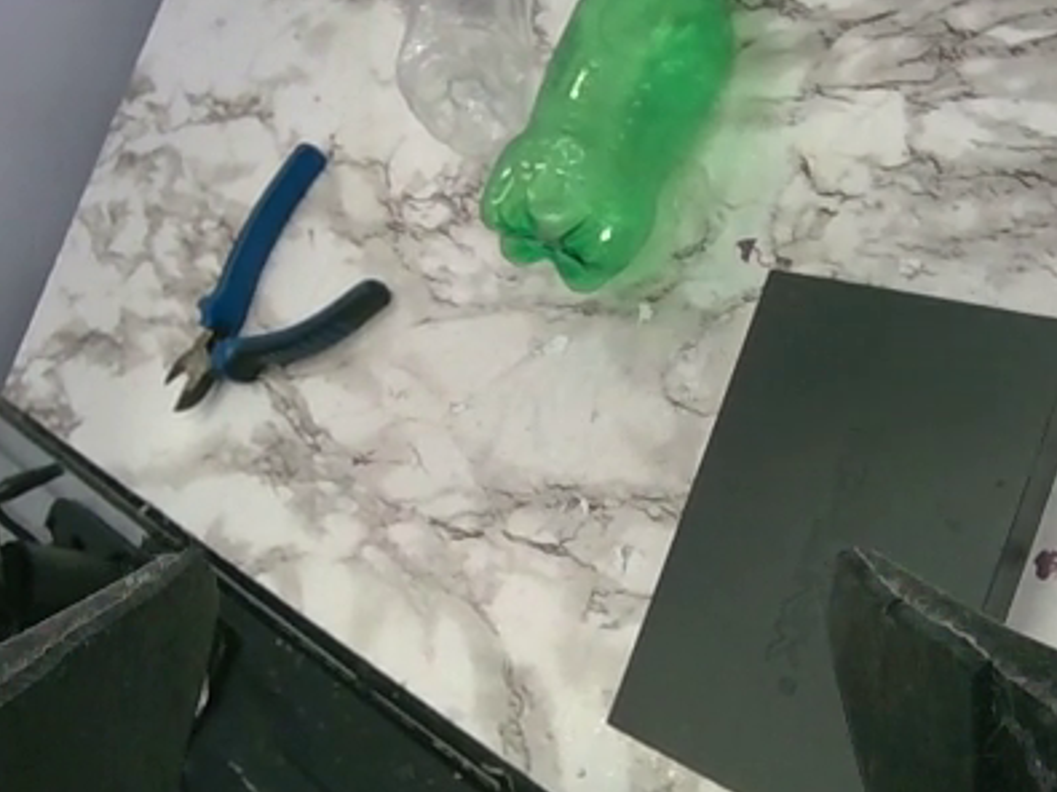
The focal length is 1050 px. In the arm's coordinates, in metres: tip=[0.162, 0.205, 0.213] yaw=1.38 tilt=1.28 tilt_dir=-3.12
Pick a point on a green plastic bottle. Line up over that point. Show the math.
Green plastic bottle: at (640, 65)
Going straight down, the gripper lands at: (948, 693)
Offset right in the image ≈ -0.059 m
Offset up in the image ≈ 0.214 m
Image right, in the arm's axes = (cos(yaw), sin(yaw)) = (cos(1.38), sin(1.38)) = (0.190, 0.982)
Image up, in the arm's axes = (-sin(yaw), cos(yaw)) = (-0.982, 0.190)
Move = offset right × image right + offset up × image up = -0.059 × (0.190, 0.982) + 0.214 × (-0.982, 0.190) = (-0.221, -0.017) m
New position = tip + move = (0.162, 0.205) + (-0.221, -0.017) = (-0.059, 0.188) m
Distance to move = √((-0.221)² + (-0.017)²) = 0.222 m
Lined up to begin with (within 0.02 m)? 0.222 ≥ 0.02, so no
